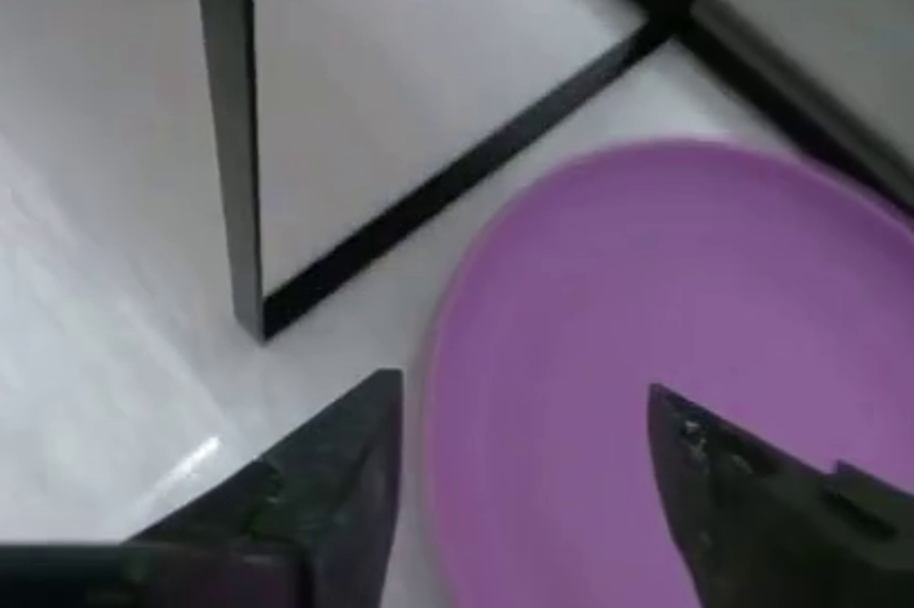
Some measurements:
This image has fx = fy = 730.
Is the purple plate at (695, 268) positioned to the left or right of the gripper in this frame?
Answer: right
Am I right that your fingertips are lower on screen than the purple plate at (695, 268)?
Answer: yes
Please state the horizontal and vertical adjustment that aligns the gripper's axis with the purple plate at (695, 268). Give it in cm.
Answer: 6.9 right; 2.4 down
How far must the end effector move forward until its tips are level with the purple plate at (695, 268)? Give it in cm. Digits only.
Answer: 12.1
